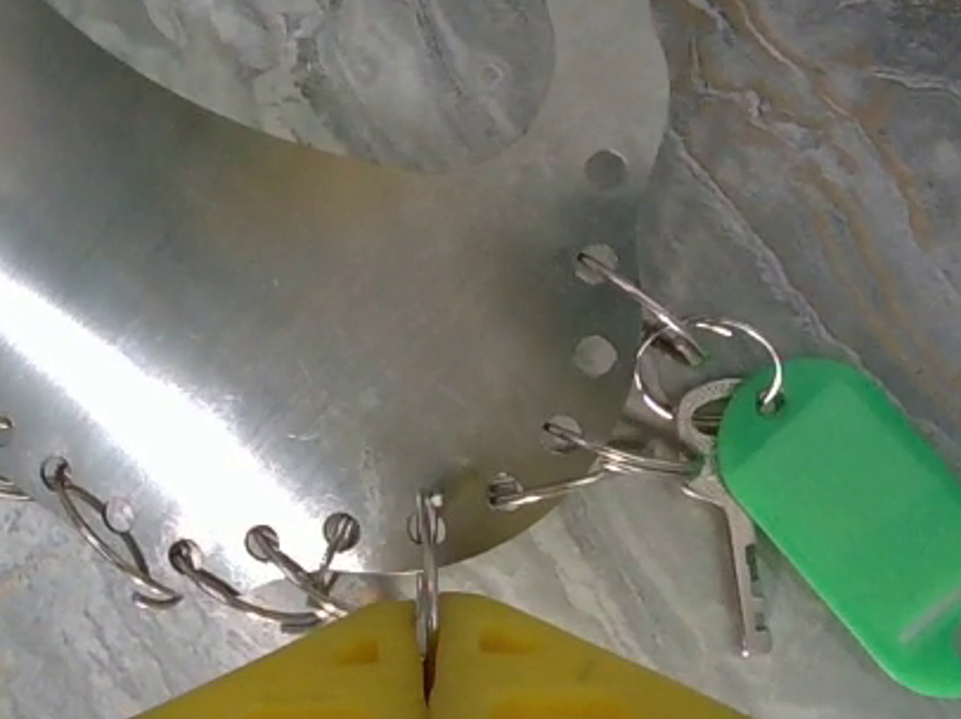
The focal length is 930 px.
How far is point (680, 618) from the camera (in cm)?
12.0
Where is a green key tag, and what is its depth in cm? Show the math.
Location: (831, 474)
Opposite edges: (812, 585), (946, 468)
Size in pixels = √((946 - 812)² + (585 - 468)²) = 178 px
True size ≈ 2.2 cm
Distance from the camera = focal length · true size / size in pixels = 930 · 2.2 / 178 = 11.5 cm
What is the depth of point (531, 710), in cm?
7.1
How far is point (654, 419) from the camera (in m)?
0.12
